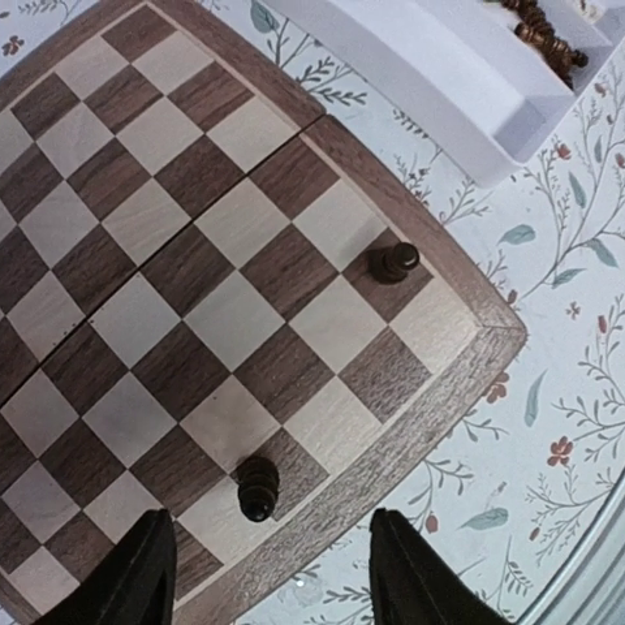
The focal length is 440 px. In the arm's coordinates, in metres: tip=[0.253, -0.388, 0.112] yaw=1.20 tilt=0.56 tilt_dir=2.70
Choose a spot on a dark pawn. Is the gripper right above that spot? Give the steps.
Dark pawn: at (258, 478)
Where the gripper would land: (263, 460)
Offset right in the picture ≈ -0.003 m
Offset up in the picture ≈ -0.004 m
Picture right, in the arm's axes = (cos(yaw), sin(yaw)) = (cos(1.20), sin(1.20)) = (0.362, 0.932)
Picture up, in the arm's axes = (-sin(yaw), cos(yaw)) = (-0.932, 0.362)
Move = offset right × picture right + offset up × picture up = -0.003 × (0.362, 0.932) + (-0.004) × (-0.932, 0.362) = (0.003, -0.004) m
Goal = tip + move = (0.253, -0.388) + (0.003, -0.004) = (0.256, -0.392) m
Length of the move = √(0.003² + (-0.004)²) = 0.005 m
Lined up (within 0.02 m)? 0.005 < 0.02, so yes
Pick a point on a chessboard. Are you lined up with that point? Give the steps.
Chessboard: at (123, 298)
Where the gripper would land: (263, 460)
Offset right in the picture ≈ -0.059 m
Offset up in the picture ≈ 0.065 m
Picture right, in the arm's axes = (cos(yaw), sin(yaw)) = (cos(1.20), sin(1.20)) = (0.362, 0.932)
Picture up, in the arm's axes = (-sin(yaw), cos(yaw)) = (-0.932, 0.362)
Move = offset right × picture right + offset up × picture up = -0.059 × (0.362, 0.932) + 0.065 × (-0.932, 0.362) = (-0.082, -0.031) m
Goal = tip + move = (0.253, -0.388) + (-0.082, -0.031) = (0.171, -0.419) m
Length of the move = √((-0.082)² + (-0.031)²) = 0.088 m
Lined up (within 0.02 m)? 0.088 ≥ 0.02, so no
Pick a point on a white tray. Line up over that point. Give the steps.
White tray: at (447, 59)
Where the gripper would land: (263, 460)
Offset right in the picture ≈ 0.111 m
Offset up in the picture ≈ 0.215 m
Picture right, in the arm's axes = (cos(yaw), sin(yaw)) = (cos(1.20), sin(1.20)) = (0.362, 0.932)
Picture up, in the arm's axes = (-sin(yaw), cos(yaw)) = (-0.932, 0.362)
Move = offset right × picture right + offset up × picture up = 0.111 × (0.362, 0.932) + 0.215 × (-0.932, 0.362) = (-0.160, 0.181) m
Goal = tip + move = (0.253, -0.388) + (-0.160, 0.181) = (0.093, -0.207) m
Length of the move = √((-0.160)² + 0.181²) = 0.242 m
Lined up before moving (within 0.02 m)? 0.242 ≥ 0.02, so no
